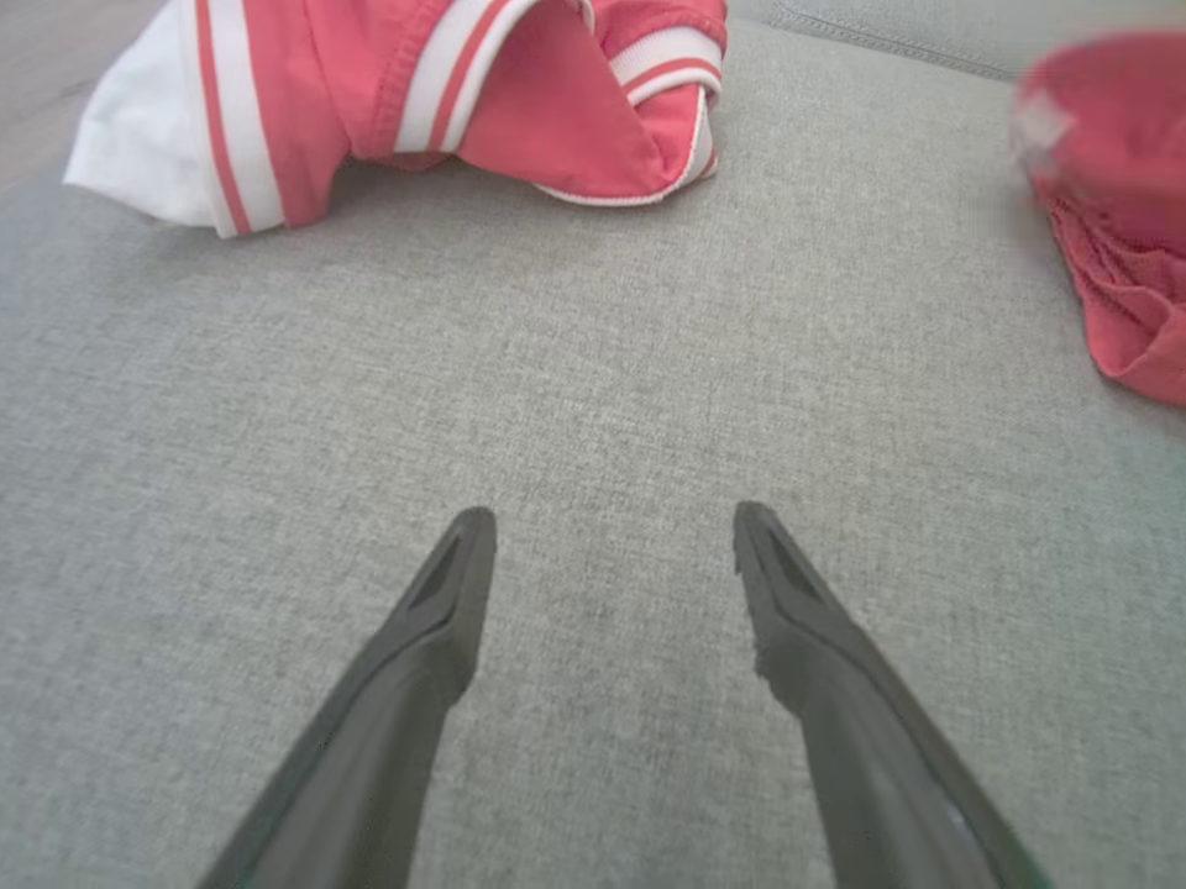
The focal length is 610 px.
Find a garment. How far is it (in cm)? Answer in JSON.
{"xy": [559, 90], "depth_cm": 15.3}
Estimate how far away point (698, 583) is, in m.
0.124
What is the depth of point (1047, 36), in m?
0.465
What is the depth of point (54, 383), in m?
0.137
